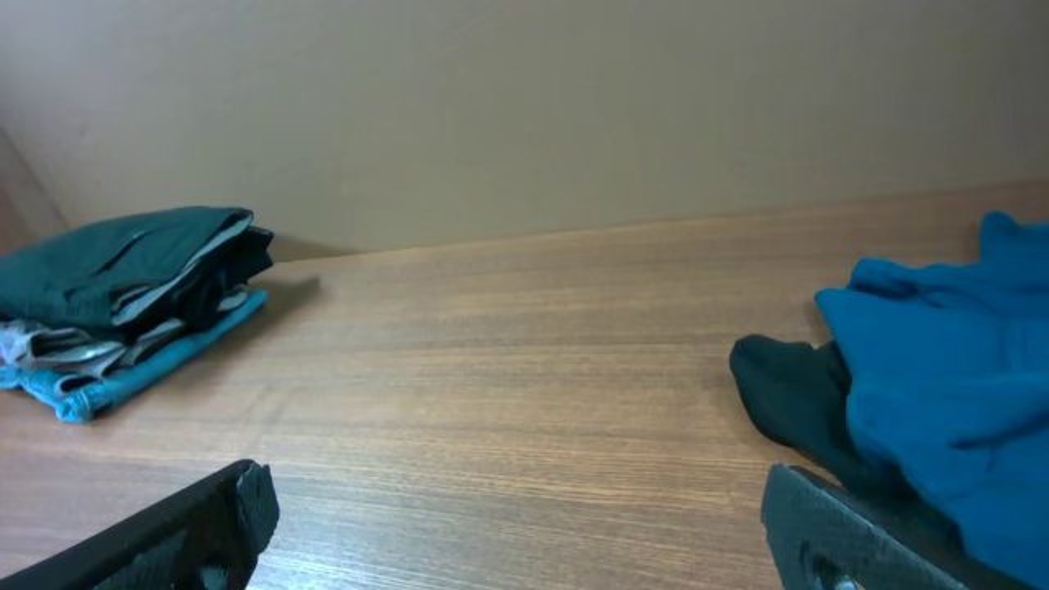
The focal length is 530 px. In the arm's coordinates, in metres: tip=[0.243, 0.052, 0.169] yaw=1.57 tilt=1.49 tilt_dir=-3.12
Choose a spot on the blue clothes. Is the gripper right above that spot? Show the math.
Blue clothes: pixel (949, 377)
Spot straight below the gripper: below the image
Offset right in the image ≈ 0.213 m
Offset up in the image ≈ 0.175 m
Image right, in the arm's axes = (cos(yaw), sin(yaw)) = (cos(1.57), sin(1.57)) = (0.001, 1.000)
Image up, in the arm's axes = (-sin(yaw), cos(yaw)) = (-1.000, 0.001)
Move = offset right × image right + offset up × image up = 0.213 × (0.001, 1.000) + 0.175 × (-1.000, 0.001) = (-0.175, 0.213) m
Target = tip + move = (0.243, 0.052) + (-0.175, 0.213) = (0.068, 0.265) m
Length of the move = √((-0.175)² + 0.213²) = 0.276 m
Lined up (within 0.02 m)? 0.276 ≥ 0.02, so no
